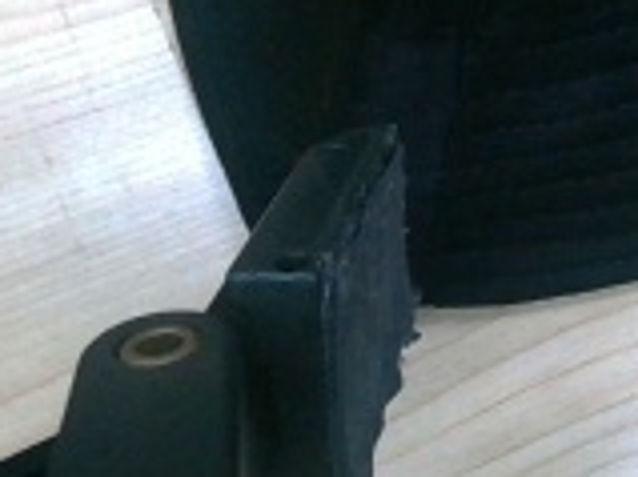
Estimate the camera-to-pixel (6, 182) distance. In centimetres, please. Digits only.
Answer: 22.9
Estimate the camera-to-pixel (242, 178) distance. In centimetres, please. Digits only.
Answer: 21.0
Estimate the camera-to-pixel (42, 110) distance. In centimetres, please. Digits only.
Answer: 23.0
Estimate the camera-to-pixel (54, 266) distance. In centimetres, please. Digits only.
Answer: 22.3
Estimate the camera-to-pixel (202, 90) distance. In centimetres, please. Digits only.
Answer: 21.7
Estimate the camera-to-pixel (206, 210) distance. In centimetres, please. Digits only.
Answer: 21.6
